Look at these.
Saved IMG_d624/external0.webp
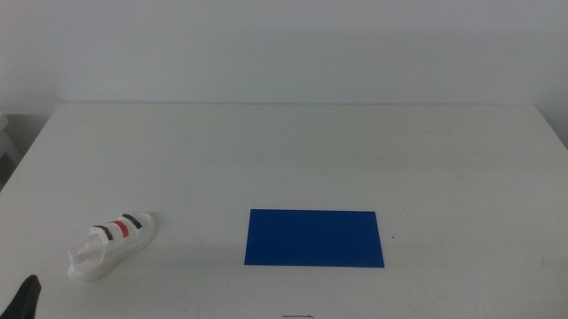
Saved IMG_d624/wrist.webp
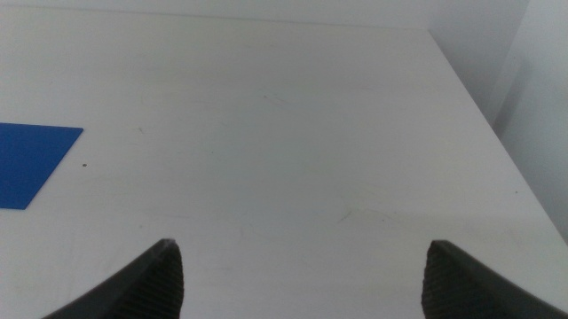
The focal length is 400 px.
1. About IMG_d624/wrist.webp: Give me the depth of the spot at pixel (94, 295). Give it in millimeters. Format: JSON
{"estimate_mm": 85}
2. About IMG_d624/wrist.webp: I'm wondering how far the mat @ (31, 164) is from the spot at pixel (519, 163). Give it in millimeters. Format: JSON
{"estimate_mm": 633}
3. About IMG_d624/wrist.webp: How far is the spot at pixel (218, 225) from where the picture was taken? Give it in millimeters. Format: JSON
{"estimate_mm": 297}
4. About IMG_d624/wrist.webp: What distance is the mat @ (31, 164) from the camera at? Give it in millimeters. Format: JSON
{"estimate_mm": 335}
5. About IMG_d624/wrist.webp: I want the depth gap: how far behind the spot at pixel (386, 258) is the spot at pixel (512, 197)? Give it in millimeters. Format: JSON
{"estimate_mm": 56}
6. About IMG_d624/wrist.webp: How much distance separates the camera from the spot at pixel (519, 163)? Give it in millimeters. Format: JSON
{"estimate_mm": 610}
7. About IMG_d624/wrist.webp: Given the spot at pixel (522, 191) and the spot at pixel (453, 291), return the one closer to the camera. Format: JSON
{"estimate": "spot at pixel (453, 291)"}
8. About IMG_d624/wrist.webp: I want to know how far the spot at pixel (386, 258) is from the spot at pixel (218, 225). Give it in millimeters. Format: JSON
{"estimate_mm": 123}
